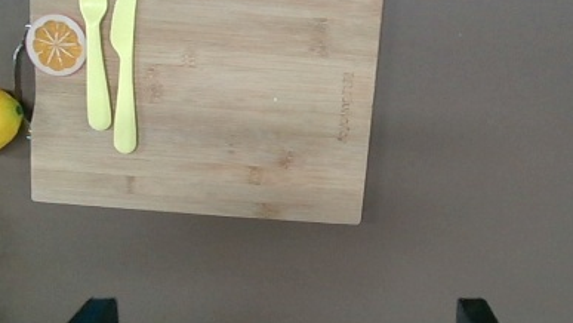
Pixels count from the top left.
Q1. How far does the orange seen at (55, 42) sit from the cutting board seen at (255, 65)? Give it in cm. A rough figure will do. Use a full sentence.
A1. The Euclidean distance from the cutting board seen at (255, 65) to the orange seen at (55, 42) measures 19 centimeters.

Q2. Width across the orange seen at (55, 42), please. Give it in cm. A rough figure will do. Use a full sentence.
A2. A grasp on the orange seen at (55, 42) requires a jaw opening of about 5 centimeters.

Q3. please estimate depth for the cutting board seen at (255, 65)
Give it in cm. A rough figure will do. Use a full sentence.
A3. The z-distance from the camera to the cutting board seen at (255, 65) is 55 centimeters.

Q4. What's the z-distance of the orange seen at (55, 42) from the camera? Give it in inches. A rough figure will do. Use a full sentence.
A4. In camera coordinates, the orange seen at (55, 42) has a depth of 21 inches.

